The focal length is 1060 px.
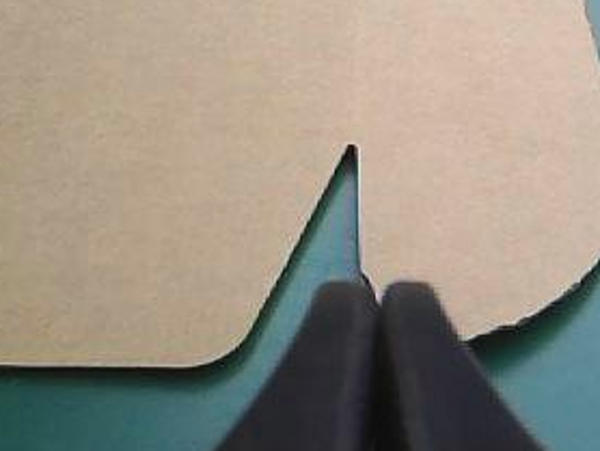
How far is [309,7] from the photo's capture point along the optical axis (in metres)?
0.45

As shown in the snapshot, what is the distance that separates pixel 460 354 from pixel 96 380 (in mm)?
240

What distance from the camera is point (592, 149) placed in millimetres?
391

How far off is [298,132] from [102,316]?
0.10 m

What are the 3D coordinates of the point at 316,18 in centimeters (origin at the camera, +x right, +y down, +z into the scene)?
(0.7, -8.8, 44.6)

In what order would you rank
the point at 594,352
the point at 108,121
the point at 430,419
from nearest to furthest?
the point at 430,419
the point at 594,352
the point at 108,121

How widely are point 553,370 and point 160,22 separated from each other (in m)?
0.22

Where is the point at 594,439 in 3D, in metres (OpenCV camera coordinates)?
(0.084, 0.060, 0.312)

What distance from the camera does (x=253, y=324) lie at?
1.115 ft

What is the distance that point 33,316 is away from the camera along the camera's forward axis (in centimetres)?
34.3

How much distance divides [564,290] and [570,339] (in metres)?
0.02

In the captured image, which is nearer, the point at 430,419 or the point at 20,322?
the point at 430,419

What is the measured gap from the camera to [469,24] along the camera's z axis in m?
0.44

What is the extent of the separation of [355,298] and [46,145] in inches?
11.80

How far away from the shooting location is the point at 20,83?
0.42 m

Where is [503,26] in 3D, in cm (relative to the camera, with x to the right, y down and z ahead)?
(8.6, -8.4, 44.2)

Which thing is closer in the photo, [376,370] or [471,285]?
[376,370]

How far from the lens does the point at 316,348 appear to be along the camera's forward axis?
0.10m

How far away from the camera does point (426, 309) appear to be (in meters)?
0.11

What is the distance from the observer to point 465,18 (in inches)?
17.59

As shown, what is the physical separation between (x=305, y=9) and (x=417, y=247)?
0.14 metres

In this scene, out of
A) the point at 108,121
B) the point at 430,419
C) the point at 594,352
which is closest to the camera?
the point at 430,419

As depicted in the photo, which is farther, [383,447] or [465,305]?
[465,305]
